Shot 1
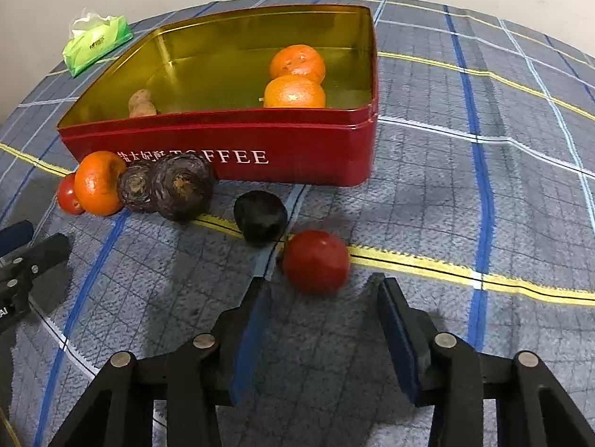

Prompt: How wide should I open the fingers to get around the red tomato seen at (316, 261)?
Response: It's about 3.0 centimetres across.

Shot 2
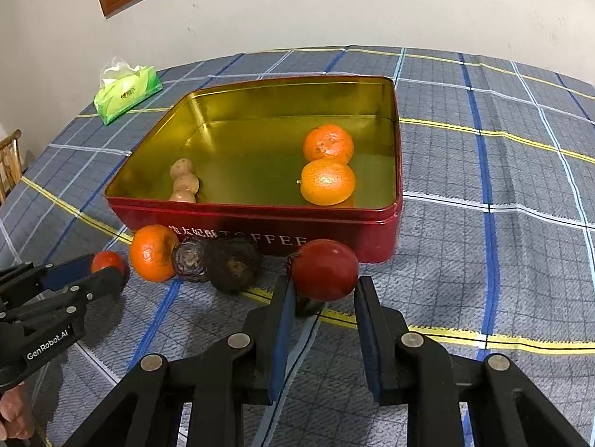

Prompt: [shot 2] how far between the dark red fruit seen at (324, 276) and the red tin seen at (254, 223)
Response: Approximately 7.8 centimetres.

